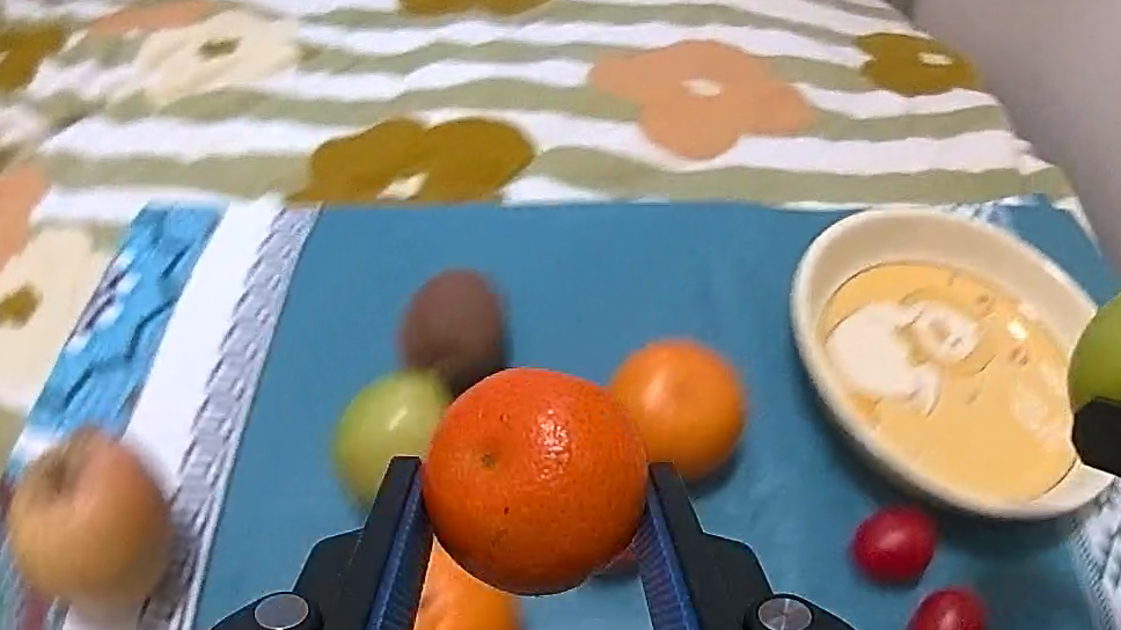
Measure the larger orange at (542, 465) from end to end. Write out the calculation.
Real size ≈ 3.4 cm
Opposite edges: (485, 581), (585, 380)
Apparent size = √((585 - 485)² + (581 - 380)²) = 225 px
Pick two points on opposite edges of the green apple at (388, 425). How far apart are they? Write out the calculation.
Real size ≈ 5.3 cm
Opposite edges: (338, 474), (437, 379)
Apparent size = √((437 - 338)² + (474 - 379)²) = 137 px
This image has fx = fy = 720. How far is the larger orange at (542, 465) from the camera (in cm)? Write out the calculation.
Depth = focal length · real size / apparent size = 720 · 3.4 / 225 = 10.9 cm
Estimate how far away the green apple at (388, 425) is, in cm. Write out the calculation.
Depth = focal length · real size / apparent size = 720 · 5.3 / 137 = 27.9 cm
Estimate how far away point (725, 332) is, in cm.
35.1
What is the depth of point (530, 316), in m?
0.36
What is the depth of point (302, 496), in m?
0.29
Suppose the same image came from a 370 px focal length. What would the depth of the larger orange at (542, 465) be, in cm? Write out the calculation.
Depth = focal length · real size / apparent size = 370 · 3.4 / 225 = 5.6 cm
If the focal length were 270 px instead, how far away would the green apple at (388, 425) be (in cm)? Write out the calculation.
Depth = focal length · real size / apparent size = 270 · 5.3 / 137 = 10.4 cm
